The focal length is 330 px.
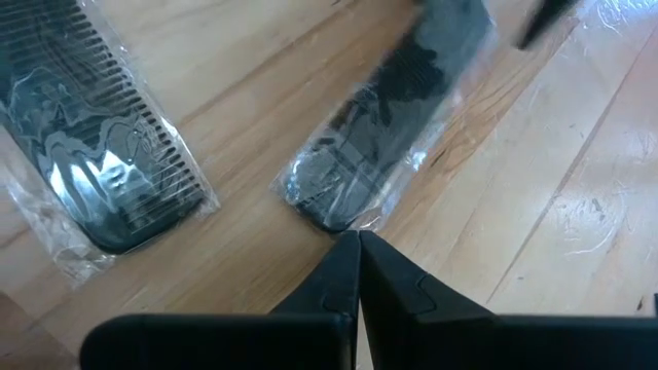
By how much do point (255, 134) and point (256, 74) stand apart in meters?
0.02

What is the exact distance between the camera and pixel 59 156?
7.9 cm

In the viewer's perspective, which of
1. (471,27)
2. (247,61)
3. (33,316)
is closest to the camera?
(33,316)

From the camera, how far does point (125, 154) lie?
84 millimetres

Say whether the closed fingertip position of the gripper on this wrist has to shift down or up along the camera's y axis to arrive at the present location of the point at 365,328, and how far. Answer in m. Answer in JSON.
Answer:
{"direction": "down", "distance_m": 0.022}

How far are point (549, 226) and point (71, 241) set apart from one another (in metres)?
0.16

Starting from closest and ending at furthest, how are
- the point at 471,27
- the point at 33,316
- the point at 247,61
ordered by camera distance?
the point at 33,316
the point at 247,61
the point at 471,27

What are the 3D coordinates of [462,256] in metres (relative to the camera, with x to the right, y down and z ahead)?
(0.045, 0.023, 0.114)

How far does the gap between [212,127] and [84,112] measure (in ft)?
0.10

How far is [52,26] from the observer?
0.268ft

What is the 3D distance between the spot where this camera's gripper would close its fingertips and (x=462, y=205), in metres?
0.04

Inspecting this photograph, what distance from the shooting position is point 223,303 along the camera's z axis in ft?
0.29

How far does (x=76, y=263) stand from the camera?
0.259 ft

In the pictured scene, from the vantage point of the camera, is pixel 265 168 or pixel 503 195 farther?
pixel 503 195

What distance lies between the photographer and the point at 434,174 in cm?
12.4

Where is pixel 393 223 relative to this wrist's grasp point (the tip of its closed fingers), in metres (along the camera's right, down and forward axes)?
(0.011, -0.007, 0.006)

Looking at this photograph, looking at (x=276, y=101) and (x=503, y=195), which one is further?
(x=503, y=195)

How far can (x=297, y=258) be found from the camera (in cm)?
9.9

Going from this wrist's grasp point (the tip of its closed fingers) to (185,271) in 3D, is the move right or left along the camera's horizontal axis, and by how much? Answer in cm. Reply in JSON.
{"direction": "left", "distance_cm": 4.8}

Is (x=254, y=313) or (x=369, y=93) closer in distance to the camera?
(x=254, y=313)

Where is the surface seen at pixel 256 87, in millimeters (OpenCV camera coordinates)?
(-22, -30, 100)

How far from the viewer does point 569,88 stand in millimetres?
145

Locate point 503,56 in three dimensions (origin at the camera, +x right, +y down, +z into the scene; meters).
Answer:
(0.069, -0.053, 0.132)

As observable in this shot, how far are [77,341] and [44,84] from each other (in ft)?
0.20

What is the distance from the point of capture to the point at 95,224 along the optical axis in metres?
0.08

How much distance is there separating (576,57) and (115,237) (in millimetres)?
191
